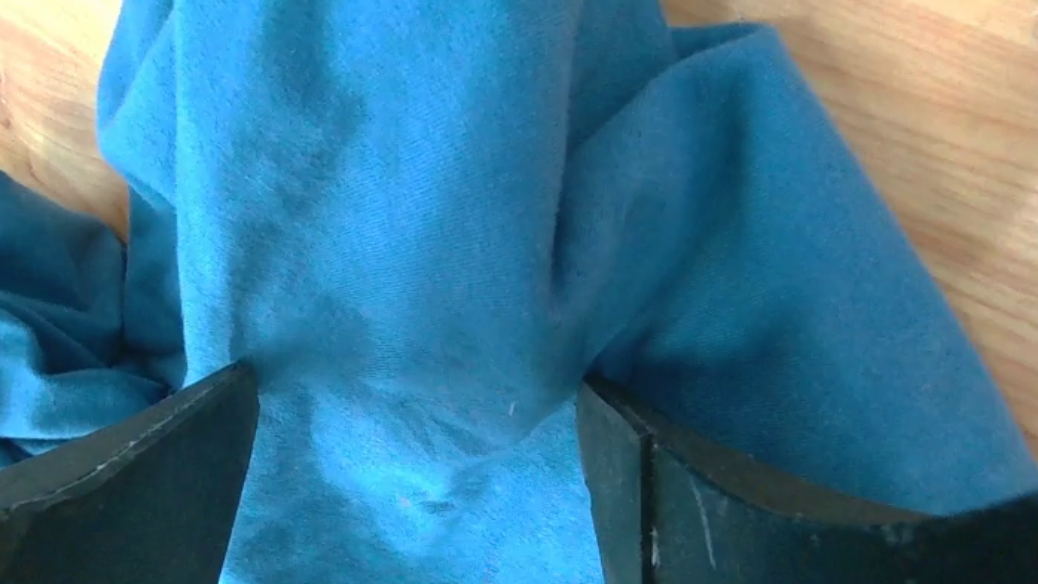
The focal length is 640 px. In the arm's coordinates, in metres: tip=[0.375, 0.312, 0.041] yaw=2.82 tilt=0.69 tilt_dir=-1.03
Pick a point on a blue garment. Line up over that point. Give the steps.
Blue garment: pixel (491, 187)
Where the gripper would land: (414, 379)
Gap right in the image ≈ 0.028 m
Gap up in the image ≈ 0.054 m
Image right, in the arm's axes = (cos(yaw), sin(yaw)) = (cos(2.82), sin(2.82)) = (-0.949, 0.316)
Image up, in the arm's axes = (-sin(yaw), cos(yaw)) = (-0.316, -0.949)
Move = gap right · image right + gap up · image up = 0.028 · (-0.949, 0.316) + 0.054 · (-0.316, -0.949) = (-0.044, -0.042) m
New position = tip + move = (0.375, 0.312) + (-0.044, -0.042) = (0.331, 0.270) m
Distance to move = √((-0.044)² + (-0.042)²) = 0.061 m
Already lined up (within 0.02 m)? 0.061 ≥ 0.02, so no
